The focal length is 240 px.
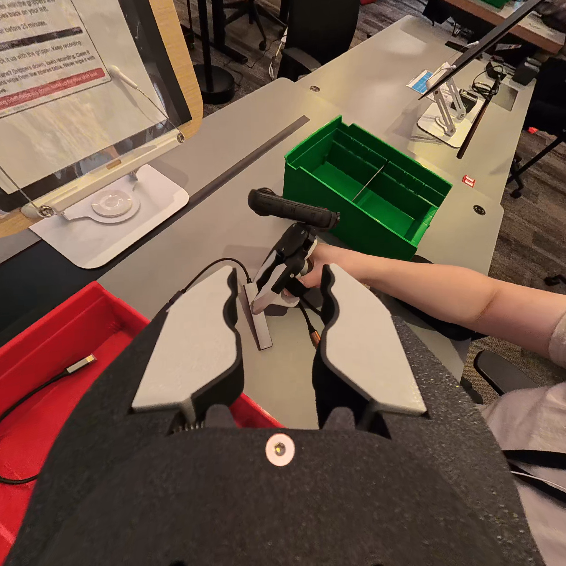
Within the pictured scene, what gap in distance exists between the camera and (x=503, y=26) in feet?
1.879

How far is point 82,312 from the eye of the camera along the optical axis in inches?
10.75

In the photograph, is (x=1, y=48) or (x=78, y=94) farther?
(x=78, y=94)

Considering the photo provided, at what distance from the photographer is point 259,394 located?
1.126 ft

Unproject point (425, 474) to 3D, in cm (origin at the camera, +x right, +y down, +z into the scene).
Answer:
(2.8, 3.7, 4.6)

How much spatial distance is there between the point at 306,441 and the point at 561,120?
2.468m

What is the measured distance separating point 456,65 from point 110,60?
0.824 metres

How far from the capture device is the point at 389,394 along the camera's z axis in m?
0.064

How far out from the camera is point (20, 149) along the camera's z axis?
233 mm

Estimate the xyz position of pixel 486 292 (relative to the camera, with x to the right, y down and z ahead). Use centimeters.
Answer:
(32.5, 1.6, 37.9)

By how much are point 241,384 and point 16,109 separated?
0.339 metres

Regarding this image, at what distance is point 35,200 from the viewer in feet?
0.826

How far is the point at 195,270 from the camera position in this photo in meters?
0.407

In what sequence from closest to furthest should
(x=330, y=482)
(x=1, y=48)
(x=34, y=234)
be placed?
(x=330, y=482), (x=1, y=48), (x=34, y=234)

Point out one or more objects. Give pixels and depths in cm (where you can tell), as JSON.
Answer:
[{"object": "green divided bin", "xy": [306, 196], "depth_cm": 46.2}, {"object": "silver-plugged cable", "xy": [81, 363]}, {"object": "slim grey hub", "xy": [256, 321], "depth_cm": 37.9}, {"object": "white stand", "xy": [110, 208], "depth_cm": 41.4}, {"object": "red bin", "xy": [92, 309], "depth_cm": 28.2}, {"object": "copper plug", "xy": [314, 336]}]

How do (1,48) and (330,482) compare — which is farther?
(1,48)

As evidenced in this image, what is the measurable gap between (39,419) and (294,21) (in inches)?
60.59

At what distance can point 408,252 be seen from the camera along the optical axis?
41.7 cm
